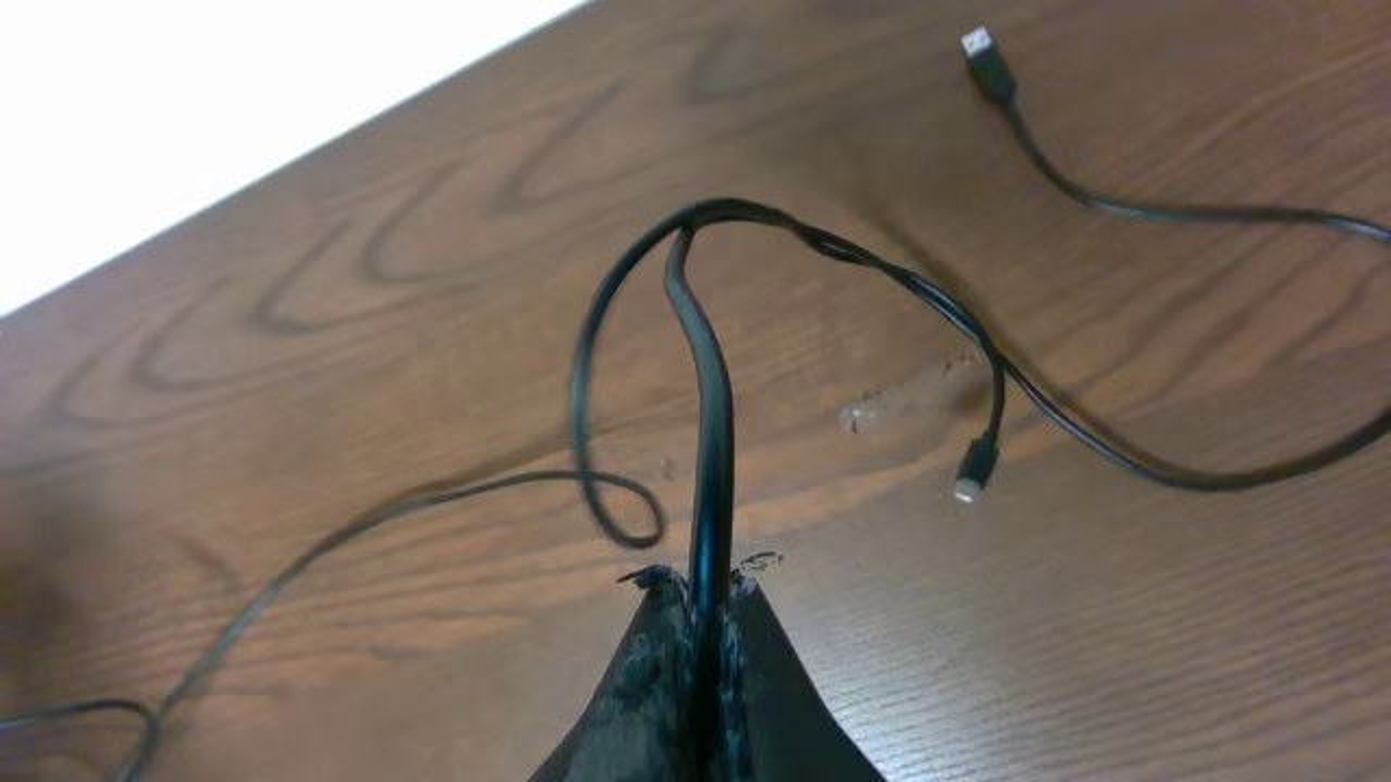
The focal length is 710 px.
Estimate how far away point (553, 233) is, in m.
0.429
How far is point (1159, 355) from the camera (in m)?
0.326
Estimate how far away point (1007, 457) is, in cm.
33.9
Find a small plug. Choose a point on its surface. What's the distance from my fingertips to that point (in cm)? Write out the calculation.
Where the fingertips would meet: pixel (687, 646), depth ≈ 9.5 cm
Small plug: pixel (983, 455), depth ≈ 34.2 cm
Ahead = object depth − fingertip depth = 34.2 − 9.5 = 24.7 cm
Right of the fingertips ≈ 14.3 cm
Down from the fingertips ≈ -0.2 cm
Straight-line distance = √(ahead² + right² + down²) = √(24.7² + 14.3² + (-0.2)²) = 28.5 cm
